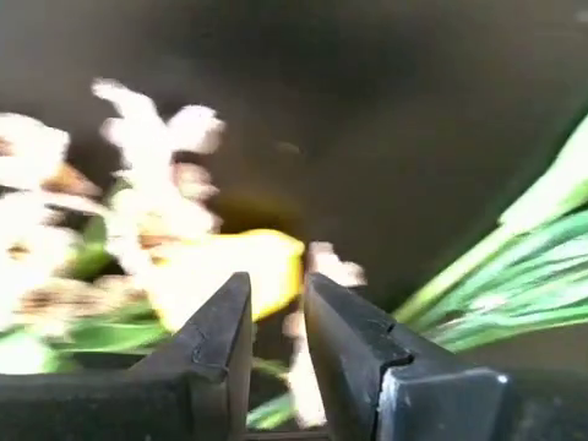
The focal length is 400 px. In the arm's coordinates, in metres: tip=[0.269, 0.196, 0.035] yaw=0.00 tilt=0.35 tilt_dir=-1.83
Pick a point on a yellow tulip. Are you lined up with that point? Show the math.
Yellow tulip: pixel (260, 251)
Where the gripper would land: (288, 201)
Offset right in the image ~ -0.009 m
Offset up in the image ~ -0.010 m
Image right, in the arm's axes = (cos(yaw), sin(yaw)) = (cos(0.00), sin(0.00)) = (1.000, 0.000)
Image up, in the arm's axes = (-sin(yaw), cos(yaw)) = (0.000, 1.000)
Move = offset right * image right + offset up * image up = -0.009 * (1.000, 0.000) + (-0.010) * (0.000, 1.000) = (-0.009, -0.010) m
Target = tip + move = (0.269, 0.196) + (-0.009, -0.010) = (0.260, 0.186) m
Length of the move = sqrt((-0.009)**2 + (-0.010)**2) = 0.013 m
Lined up (within 0.02 m)? 0.013 < 0.02, so yes
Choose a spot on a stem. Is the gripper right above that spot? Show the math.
Stem: pixel (502, 234)
Where the gripper would land: (288, 201)
Offset right in the image ~ 0.077 m
Offset up in the image ~ -0.010 m
Image right, in the arm's axes = (cos(yaw), sin(yaw)) = (cos(0.00), sin(0.00)) = (1.000, 0.000)
Image up, in the arm's axes = (-sin(yaw), cos(yaw)) = (0.000, 1.000)
Move = offset right * image right + offset up * image up = 0.077 * (1.000, 0.000) + (-0.010) * (0.000, 1.000) = (0.077, -0.010) m
Target = tip + move = (0.269, 0.196) + (0.077, -0.010) = (0.346, 0.186) m
Length of the move = sqrt(0.077**2 + (-0.010)**2) = 0.078 m
Lined up (within 0.02 m)? 0.078 >= 0.02, so no
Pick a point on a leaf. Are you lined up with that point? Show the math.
Leaf: pixel (110, 337)
Where the gripper would land: (288, 201)
Offset right in the image ~ -0.060 m
Offset up in the image ~ -0.039 m
Image right, in the arm's axes = (cos(yaw), sin(yaw)) = (cos(0.00), sin(0.00)) = (1.000, 0.000)
Image up, in the arm's axes = (-sin(yaw), cos(yaw)) = (0.000, 1.000)
Move = offset right * image right + offset up * image up = -0.060 * (1.000, 0.000) + (-0.039) * (0.000, 1.000) = (-0.060, -0.039) m
Target = tip + move = (0.269, 0.196) + (-0.060, -0.039) = (0.209, 0.157) m
Length of the move = sqrt((-0.060)**2 + (-0.039)**2) = 0.072 m
Lined up (within 0.02 m)? 0.072 >= 0.02, so no
